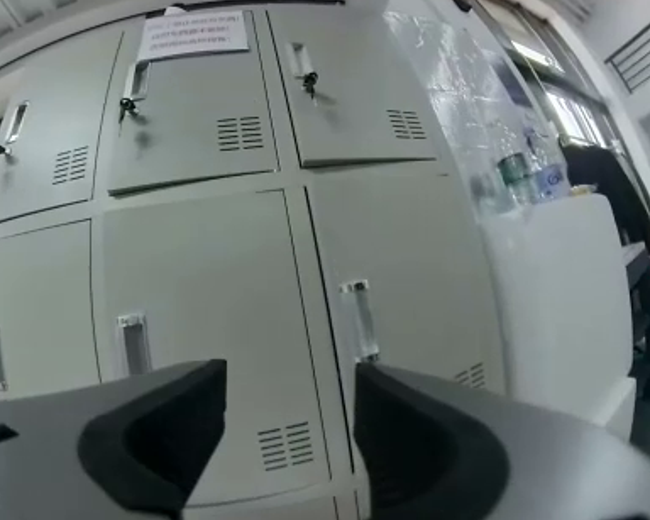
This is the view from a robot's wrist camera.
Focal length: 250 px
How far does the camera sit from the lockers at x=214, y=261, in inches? The camera is 12.2 inches from the lockers at x=214, y=261.
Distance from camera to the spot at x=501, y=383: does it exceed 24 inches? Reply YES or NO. NO
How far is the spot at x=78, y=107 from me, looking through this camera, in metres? 0.283 metres.
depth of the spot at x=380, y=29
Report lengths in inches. Its depth is about 18.6 inches.
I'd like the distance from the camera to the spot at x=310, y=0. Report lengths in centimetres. Roughly 103.8 centimetres.
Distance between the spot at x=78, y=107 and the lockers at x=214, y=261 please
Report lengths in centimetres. Estimated: 40.4 centimetres.
